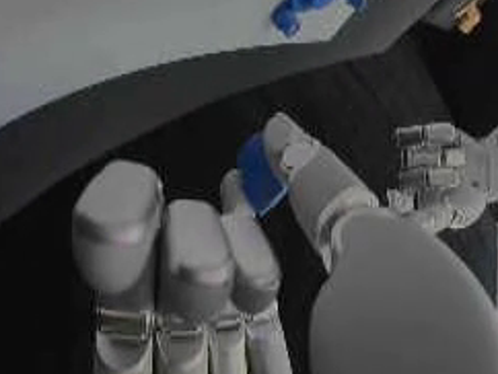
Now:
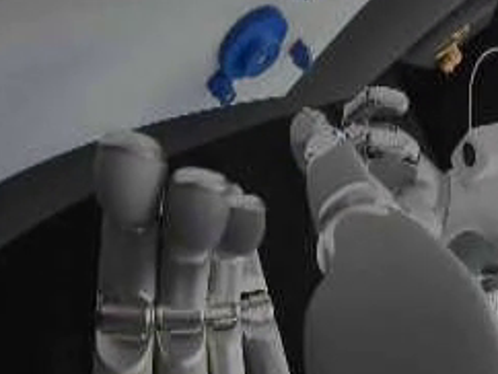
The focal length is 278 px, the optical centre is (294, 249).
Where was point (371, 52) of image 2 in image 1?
[405, 3]
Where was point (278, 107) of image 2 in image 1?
[320, 55]
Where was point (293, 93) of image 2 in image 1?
[340, 36]
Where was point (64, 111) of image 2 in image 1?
[141, 22]
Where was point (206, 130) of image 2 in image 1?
[256, 72]
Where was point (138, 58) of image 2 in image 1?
out of view
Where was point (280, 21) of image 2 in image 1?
out of view
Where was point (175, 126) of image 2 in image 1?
[232, 62]
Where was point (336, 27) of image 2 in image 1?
out of view
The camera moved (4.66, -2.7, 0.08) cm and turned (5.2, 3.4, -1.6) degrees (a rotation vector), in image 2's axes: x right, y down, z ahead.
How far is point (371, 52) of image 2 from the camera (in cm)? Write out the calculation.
Same point in image 1: (405, 3)
Lens distortion: too large to triangulate
Depth by eye ≈ 45.9 cm
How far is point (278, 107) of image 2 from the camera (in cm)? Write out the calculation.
Same point in image 1: (320, 55)
Lens distortion: too large to triangulate
Depth by eye ≈ 41.7 cm
